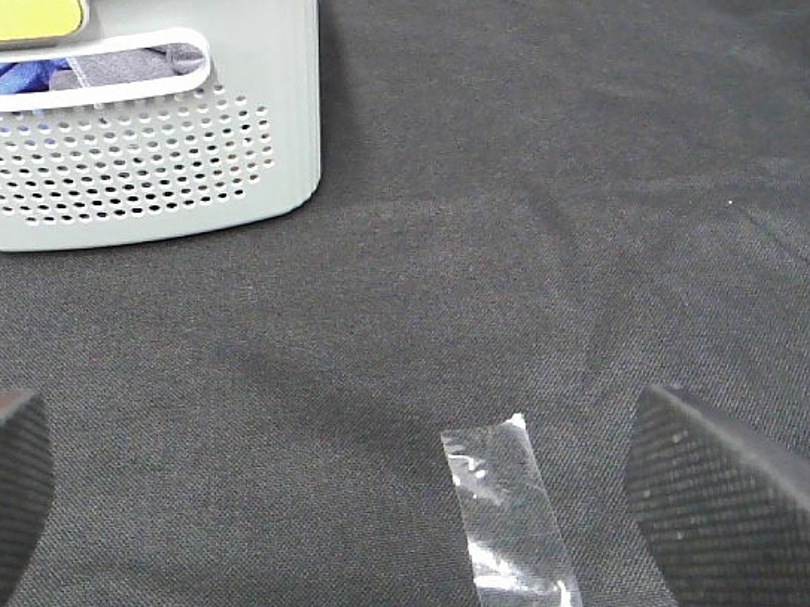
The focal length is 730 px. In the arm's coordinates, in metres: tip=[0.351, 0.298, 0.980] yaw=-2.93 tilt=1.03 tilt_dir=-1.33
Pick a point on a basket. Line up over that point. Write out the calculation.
Basket: at (137, 145)
Where the gripper would land: below the picture
Gap right in the picture ~ -0.114 m
Gap up in the picture ~ 0.239 m
Picture right, in the arm's axes = (cos(yaw), sin(yaw)) = (cos(-2.93), sin(-2.93)) = (-0.978, -0.210)
Picture up, in the arm's axes = (-sin(yaw), cos(yaw)) = (0.210, -0.978)
Move = gap right * picture right + gap up * picture up = -0.114 * (-0.978, -0.210) + 0.239 * (0.210, -0.978) = (0.162, -0.210) m
Target = tip + move = (0.351, 0.298) + (0.162, -0.210) = (0.513, 0.088) m
Distance to move = sqrt(0.162**2 + (-0.210)**2) = 0.265 m
Lined up before the move (within 0.02 m)? 0.265 >= 0.02, so no
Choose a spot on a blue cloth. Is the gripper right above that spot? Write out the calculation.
Blue cloth: at (15, 76)
Where the gripper would land: below the picture
Gap right in the picture ~ -0.187 m
Gap up in the picture ~ 0.283 m
Picture right, in the arm's axes = (cos(yaw), sin(yaw)) = (cos(-2.93), sin(-2.93)) = (-0.978, -0.210)
Picture up, in the arm's axes = (-sin(yaw), cos(yaw)) = (0.210, -0.978)
Move = gap right * picture right + gap up * picture up = -0.187 * (-0.978, -0.210) + 0.283 * (0.210, -0.978) = (0.242, -0.238) m
Target = tip + move = (0.351, 0.298) + (0.242, -0.238) = (0.593, 0.060) m
Distance to move = sqrt(0.242**2 + (-0.238)**2) = 0.339 m
Lined up (within 0.02 m)? 0.339 >= 0.02, so no
